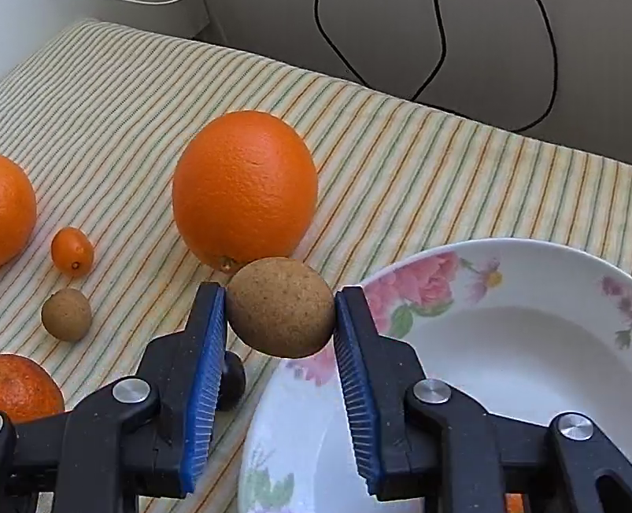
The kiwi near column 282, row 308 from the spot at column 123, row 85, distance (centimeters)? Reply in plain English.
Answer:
The distance from the kiwi near column 282, row 308 to the spot at column 123, row 85 is 27.4cm.
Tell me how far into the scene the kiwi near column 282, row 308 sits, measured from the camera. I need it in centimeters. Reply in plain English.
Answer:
The depth of the kiwi near column 282, row 308 is 10.8cm.
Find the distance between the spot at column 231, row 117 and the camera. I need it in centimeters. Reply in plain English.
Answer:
Along the camera's viewing axis, the spot at column 231, row 117 is 19.8cm out.
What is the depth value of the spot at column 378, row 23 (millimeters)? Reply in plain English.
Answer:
The range from the camera to the spot at column 378, row 23 is 397mm.
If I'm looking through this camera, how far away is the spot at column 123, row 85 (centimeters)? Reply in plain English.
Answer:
The distance between the lens and the spot at column 123, row 85 is 31.1cm.
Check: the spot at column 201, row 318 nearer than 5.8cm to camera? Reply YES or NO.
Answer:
NO
